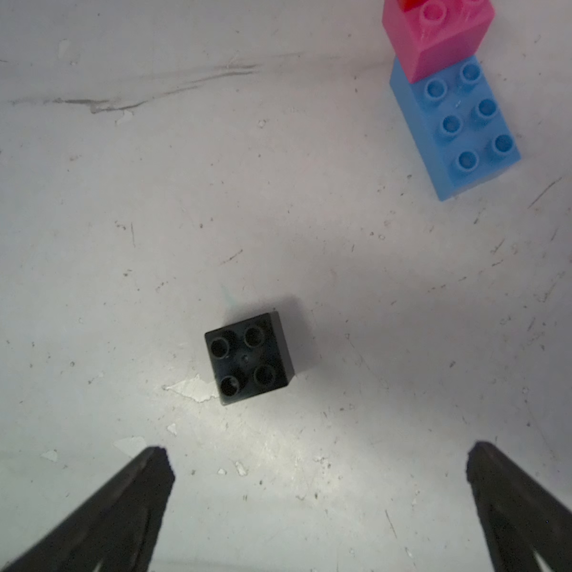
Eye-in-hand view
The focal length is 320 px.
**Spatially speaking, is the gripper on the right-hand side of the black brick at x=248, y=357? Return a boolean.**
true

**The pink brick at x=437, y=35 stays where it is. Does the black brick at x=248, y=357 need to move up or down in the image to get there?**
up

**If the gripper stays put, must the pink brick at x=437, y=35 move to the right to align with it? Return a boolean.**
false

